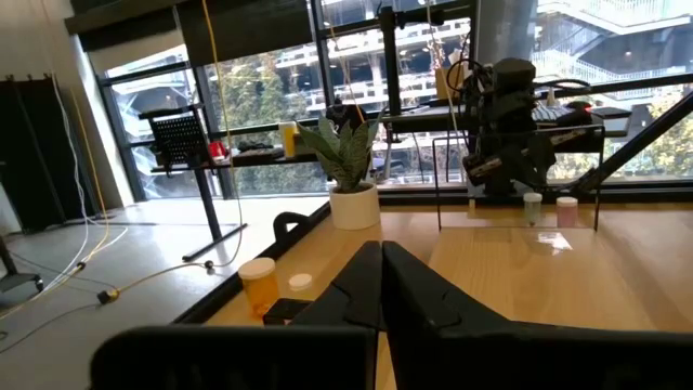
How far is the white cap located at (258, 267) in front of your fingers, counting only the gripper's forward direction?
28.4 centimetres

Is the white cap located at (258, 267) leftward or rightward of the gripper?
Left

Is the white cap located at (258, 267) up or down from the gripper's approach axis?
Down

